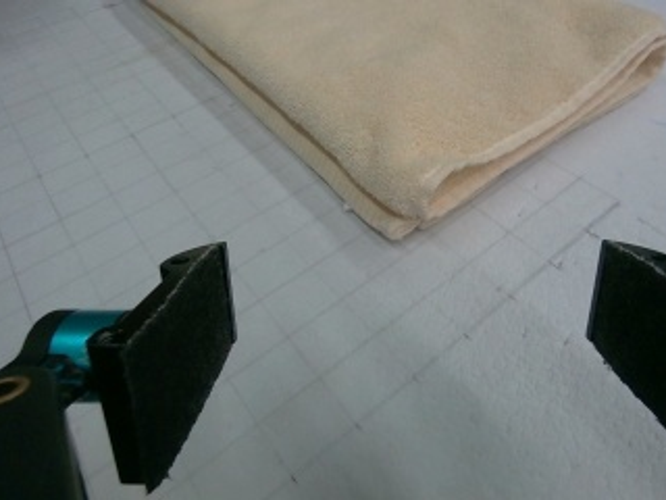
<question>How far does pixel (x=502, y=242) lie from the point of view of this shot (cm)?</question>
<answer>around 17.8cm</answer>
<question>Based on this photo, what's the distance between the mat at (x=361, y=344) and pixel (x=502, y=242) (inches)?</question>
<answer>around 2.8in</answer>
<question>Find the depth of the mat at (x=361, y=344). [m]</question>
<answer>around 0.157m</answer>
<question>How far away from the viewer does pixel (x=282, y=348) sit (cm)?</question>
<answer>around 16.0cm</answer>
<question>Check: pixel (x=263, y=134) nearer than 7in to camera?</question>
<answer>no</answer>
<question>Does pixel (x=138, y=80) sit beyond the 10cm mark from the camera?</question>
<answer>yes</answer>
